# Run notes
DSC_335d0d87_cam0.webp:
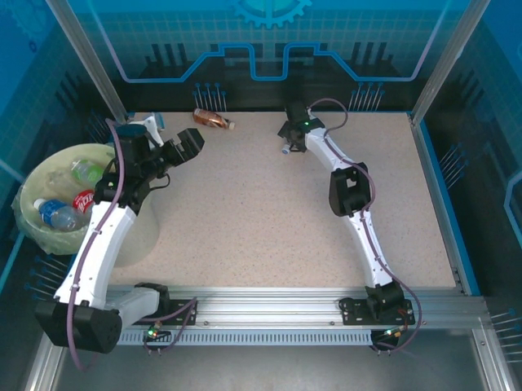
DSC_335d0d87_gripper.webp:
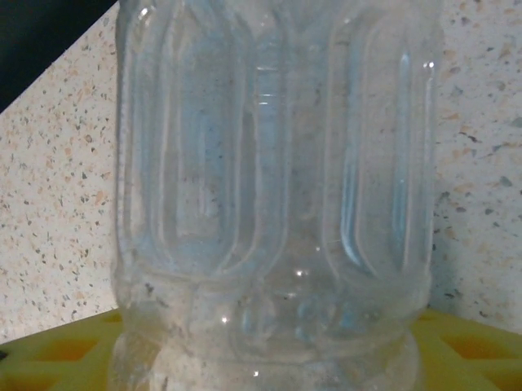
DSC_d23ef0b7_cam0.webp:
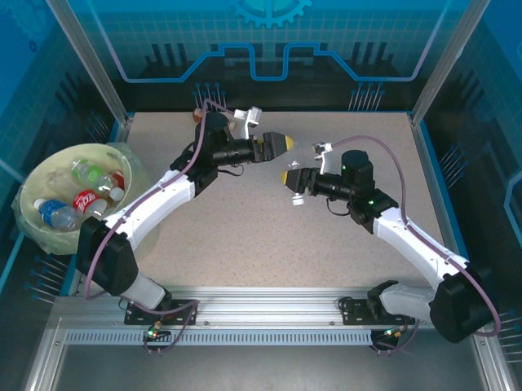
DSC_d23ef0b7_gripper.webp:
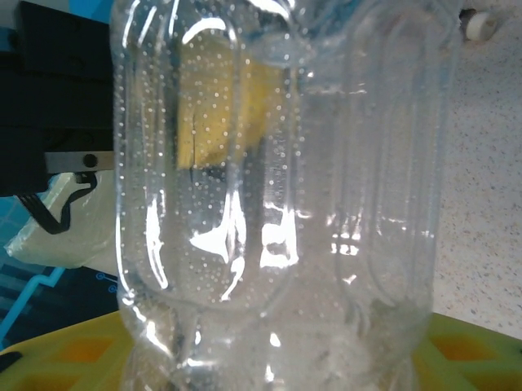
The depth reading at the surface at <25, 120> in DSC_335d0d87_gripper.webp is 7 inches.
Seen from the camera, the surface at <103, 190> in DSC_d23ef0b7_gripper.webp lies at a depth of 16 inches.
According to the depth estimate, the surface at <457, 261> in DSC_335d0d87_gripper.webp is 3 inches from the camera.
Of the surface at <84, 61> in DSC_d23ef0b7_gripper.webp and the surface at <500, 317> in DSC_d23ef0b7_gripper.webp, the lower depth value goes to the surface at <84, 61> in DSC_d23ef0b7_gripper.webp.
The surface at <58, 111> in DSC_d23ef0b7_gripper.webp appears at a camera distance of 5 inches.
